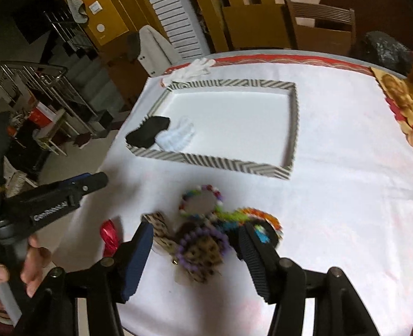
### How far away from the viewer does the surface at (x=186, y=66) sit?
In this image, the depth of the surface at (x=186, y=66) is roughly 59.6 cm.

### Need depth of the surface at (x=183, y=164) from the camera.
The distance between the lens and the surface at (x=183, y=164) is 34.4 cm.

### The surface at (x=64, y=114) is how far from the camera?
The camera depth at the surface at (x=64, y=114) is 186.8 cm.

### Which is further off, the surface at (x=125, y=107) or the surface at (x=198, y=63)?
Comparing the surface at (x=125, y=107) with the surface at (x=198, y=63), the object at greater depth is the surface at (x=125, y=107).

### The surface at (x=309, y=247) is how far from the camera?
Relative to the camera, the surface at (x=309, y=247) sits at a depth of 20.6 cm.

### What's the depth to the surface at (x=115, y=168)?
The surface at (x=115, y=168) appears at a camera distance of 40.2 cm.

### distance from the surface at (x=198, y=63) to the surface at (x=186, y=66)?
The distance of the surface at (x=198, y=63) from the surface at (x=186, y=66) is about 5.6 cm.

